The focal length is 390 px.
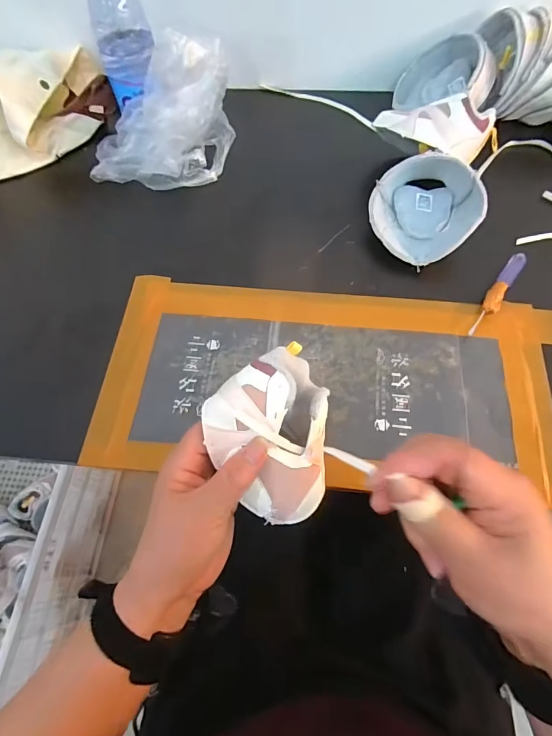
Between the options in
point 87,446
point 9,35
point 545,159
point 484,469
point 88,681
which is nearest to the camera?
point 484,469

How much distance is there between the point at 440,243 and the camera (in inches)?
17.53

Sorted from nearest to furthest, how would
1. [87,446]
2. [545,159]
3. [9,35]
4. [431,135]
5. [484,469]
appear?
1. [484,469]
2. [87,446]
3. [431,135]
4. [545,159]
5. [9,35]

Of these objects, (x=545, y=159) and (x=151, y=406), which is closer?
(x=151, y=406)

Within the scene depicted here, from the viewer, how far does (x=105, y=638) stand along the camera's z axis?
0.258 metres

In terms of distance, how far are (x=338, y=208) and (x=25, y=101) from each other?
44.4cm

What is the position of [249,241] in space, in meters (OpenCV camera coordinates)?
(-0.041, -0.198, 0.615)

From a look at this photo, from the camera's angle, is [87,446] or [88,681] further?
[87,446]

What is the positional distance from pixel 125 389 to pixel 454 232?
39.8 cm

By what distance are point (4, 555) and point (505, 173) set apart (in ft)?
4.068

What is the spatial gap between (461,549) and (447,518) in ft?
0.051

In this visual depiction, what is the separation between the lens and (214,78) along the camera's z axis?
45.3cm

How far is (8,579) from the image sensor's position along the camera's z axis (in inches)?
34.51

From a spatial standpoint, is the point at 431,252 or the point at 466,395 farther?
the point at 431,252

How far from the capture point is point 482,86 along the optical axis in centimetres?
51.5

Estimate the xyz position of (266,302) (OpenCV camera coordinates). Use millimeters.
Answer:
(-11, -73, 439)

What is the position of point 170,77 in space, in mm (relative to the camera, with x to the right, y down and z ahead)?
(-115, -318, 430)

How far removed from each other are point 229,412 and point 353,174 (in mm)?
483

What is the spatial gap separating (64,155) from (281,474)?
0.576 m

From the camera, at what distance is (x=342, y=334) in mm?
411

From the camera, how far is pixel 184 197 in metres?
0.553

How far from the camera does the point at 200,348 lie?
413mm

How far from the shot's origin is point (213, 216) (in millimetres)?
585
